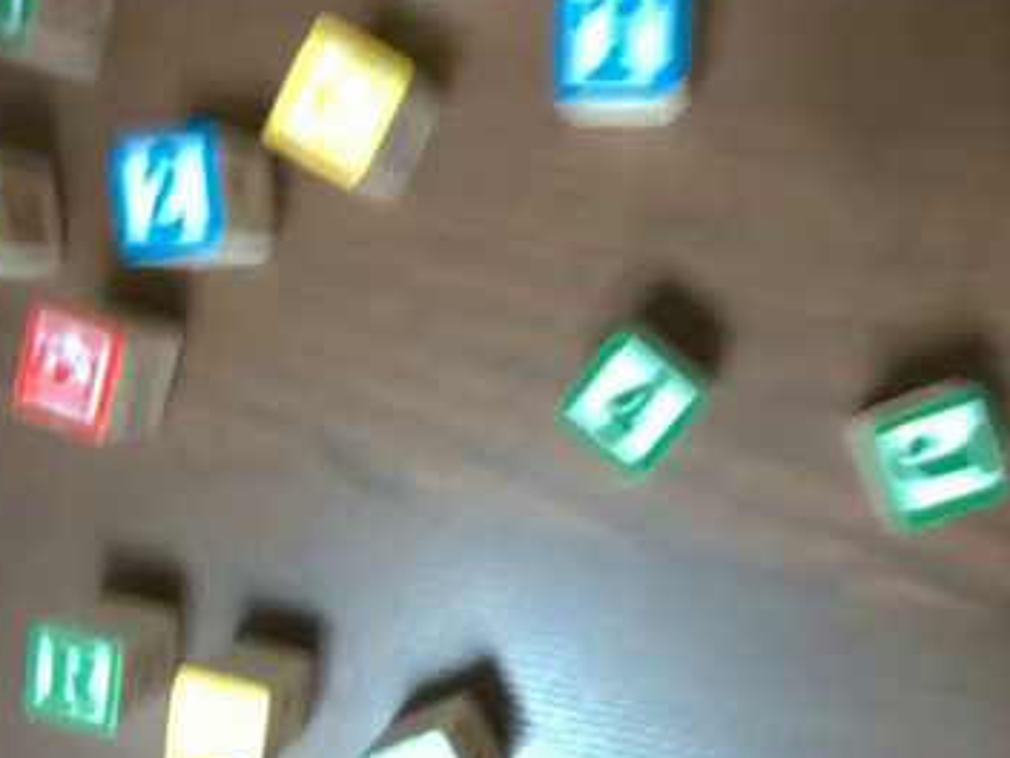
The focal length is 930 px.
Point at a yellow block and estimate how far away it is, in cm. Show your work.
Pixel: (348, 76)
Edge pixels: (290, 77), (388, 126)
Apparent span = sqrt((388 - 290)^2 + (126 - 77)^2) = 110 px
True span: about 2.9 cm
Depth = focal length * true span / apparent span = 930 * 2.9 / 110 = 24.5 cm
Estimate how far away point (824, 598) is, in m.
0.278
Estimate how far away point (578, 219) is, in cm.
26.9
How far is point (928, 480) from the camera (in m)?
0.240
